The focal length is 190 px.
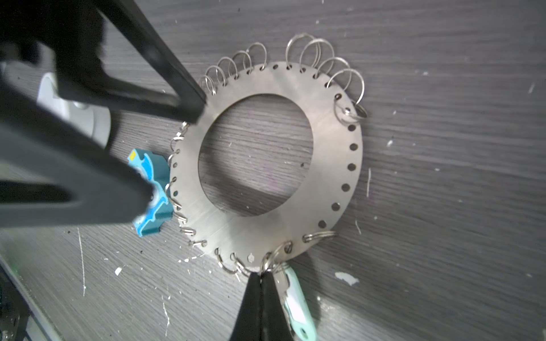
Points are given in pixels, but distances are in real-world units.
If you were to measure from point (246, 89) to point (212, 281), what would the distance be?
0.489 ft

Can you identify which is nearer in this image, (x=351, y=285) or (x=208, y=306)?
(x=351, y=285)

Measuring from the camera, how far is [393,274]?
108 millimetres

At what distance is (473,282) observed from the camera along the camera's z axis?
0.310 feet

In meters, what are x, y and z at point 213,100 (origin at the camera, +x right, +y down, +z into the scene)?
(-0.042, -0.059, 0.166)

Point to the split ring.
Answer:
(270,257)

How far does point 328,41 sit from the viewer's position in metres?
0.134

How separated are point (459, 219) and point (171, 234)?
0.676ft

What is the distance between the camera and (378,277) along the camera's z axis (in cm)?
11.0

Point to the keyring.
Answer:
(333, 141)

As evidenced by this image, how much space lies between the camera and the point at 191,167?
6.20 inches

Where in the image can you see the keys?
(291, 295)

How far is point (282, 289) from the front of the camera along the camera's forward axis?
0.113m

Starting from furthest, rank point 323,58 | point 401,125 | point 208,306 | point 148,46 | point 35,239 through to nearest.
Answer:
1. point 35,239
2. point 208,306
3. point 323,58
4. point 401,125
5. point 148,46

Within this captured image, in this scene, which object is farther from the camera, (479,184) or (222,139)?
(222,139)

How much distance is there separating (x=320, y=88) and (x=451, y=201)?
95 mm

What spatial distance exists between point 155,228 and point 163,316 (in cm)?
7.5

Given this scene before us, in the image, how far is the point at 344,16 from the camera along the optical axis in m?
0.131

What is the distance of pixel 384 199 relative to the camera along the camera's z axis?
0.113 meters

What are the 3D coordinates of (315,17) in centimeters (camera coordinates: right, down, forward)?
(4.0, -10.7, 13.9)
